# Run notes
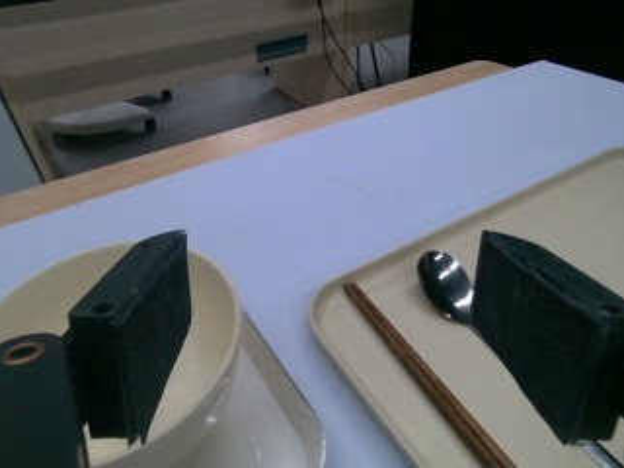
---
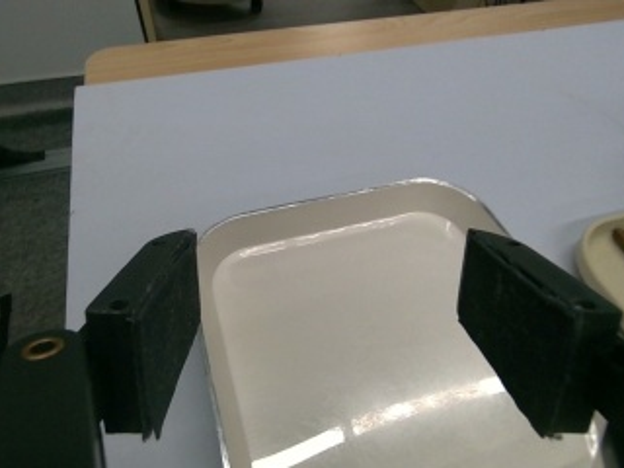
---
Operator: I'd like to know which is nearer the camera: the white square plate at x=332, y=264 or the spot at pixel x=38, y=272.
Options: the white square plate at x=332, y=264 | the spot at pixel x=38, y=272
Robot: the white square plate at x=332, y=264
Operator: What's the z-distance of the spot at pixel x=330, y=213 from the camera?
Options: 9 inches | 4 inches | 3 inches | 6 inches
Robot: 9 inches
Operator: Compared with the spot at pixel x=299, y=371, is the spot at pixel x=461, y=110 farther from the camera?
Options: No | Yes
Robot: Yes
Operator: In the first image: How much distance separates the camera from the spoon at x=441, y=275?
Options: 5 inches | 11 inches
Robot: 11 inches
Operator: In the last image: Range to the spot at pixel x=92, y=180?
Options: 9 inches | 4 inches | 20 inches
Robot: 9 inches
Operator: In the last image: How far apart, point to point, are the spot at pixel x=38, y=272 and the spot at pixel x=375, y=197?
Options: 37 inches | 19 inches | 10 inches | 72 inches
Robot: 37 inches
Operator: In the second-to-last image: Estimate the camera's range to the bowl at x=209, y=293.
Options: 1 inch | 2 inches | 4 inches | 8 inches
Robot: 8 inches
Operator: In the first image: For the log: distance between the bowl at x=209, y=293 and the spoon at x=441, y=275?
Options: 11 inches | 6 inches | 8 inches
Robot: 6 inches
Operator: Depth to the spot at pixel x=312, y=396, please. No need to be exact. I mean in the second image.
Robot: 7 inches
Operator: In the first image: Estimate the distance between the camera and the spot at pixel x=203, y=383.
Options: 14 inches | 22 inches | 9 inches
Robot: 9 inches
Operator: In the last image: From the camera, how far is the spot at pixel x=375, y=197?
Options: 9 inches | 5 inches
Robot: 9 inches
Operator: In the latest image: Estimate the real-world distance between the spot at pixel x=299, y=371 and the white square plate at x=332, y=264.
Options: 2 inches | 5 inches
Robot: 2 inches
